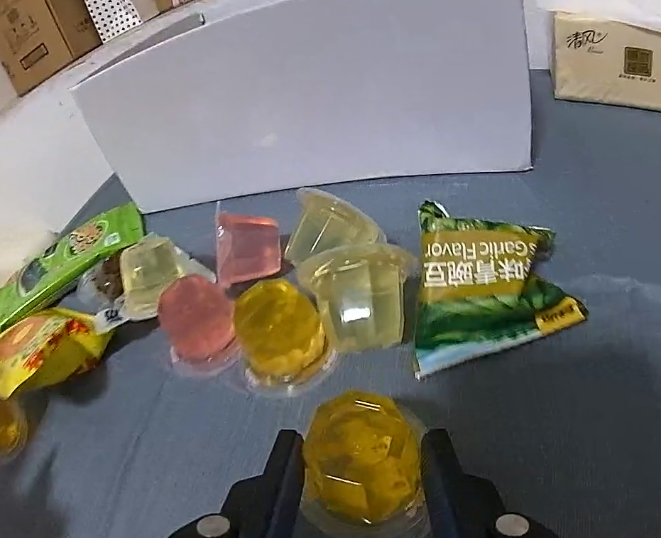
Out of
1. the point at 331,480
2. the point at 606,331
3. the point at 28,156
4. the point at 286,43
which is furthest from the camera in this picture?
the point at 28,156

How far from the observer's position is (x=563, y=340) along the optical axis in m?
0.149

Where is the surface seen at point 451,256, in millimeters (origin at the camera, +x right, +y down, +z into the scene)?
(44, -5, 156)

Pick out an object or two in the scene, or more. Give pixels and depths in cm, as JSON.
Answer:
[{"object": "tissue pack", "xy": [632, 55], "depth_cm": 23.8}, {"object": "yellow jelly cup", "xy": [363, 465], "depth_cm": 10.5}, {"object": "green garlic-flavour bag", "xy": [479, 279], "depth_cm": 15.1}, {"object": "white box", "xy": [323, 88], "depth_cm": 22.5}]

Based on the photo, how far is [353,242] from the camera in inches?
7.54

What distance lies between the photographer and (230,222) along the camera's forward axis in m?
0.211

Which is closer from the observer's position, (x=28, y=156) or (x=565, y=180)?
(x=565, y=180)

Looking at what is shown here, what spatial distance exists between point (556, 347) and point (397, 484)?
0.281 feet

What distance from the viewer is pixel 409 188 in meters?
0.246

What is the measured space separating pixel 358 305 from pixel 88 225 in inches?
10.44

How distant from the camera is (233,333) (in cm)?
19.0

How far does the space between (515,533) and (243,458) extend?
114 millimetres

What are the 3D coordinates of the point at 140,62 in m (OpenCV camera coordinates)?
(-0.115, -0.128, 0.227)

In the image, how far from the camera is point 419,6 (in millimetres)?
181

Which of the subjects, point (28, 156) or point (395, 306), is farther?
point (28, 156)

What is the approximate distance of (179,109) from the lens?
0.249 metres

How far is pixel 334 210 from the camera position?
0.624 ft

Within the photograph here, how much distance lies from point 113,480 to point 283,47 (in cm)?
22.5
